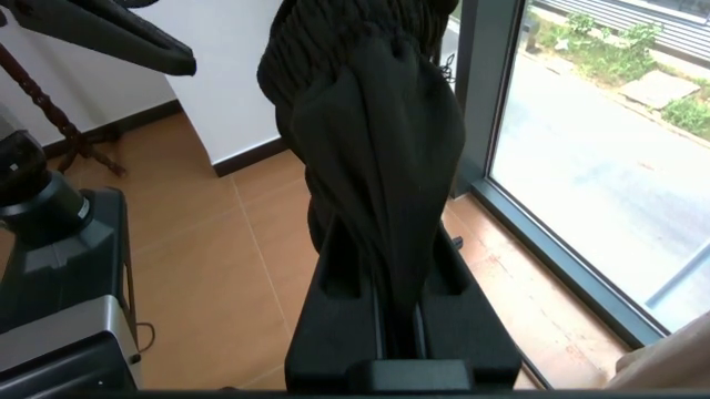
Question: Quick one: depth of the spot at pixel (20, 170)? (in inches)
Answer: About 16.4 in from the camera.

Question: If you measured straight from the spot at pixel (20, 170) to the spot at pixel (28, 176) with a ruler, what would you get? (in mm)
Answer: Straight line: 15 mm.

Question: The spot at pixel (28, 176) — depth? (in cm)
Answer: Around 42.9 cm.

